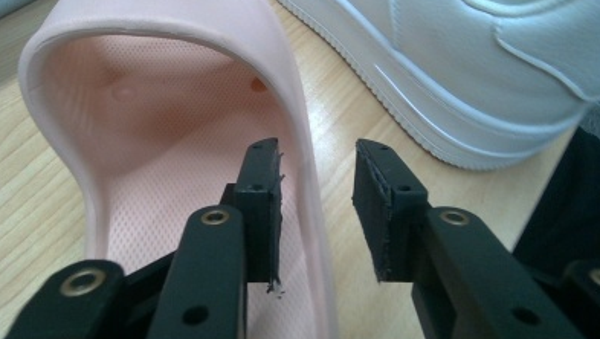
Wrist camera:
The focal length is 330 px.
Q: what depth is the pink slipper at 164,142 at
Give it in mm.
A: Approximately 164 mm.
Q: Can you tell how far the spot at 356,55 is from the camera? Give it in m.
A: Approximately 0.186 m.
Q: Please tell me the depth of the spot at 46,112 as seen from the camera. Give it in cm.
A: Approximately 10.9 cm.
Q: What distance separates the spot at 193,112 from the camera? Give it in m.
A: Approximately 0.169 m.
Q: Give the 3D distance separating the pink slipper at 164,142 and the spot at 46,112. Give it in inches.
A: Approximately 2.3 in.
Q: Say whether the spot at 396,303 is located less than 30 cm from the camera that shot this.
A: Yes.
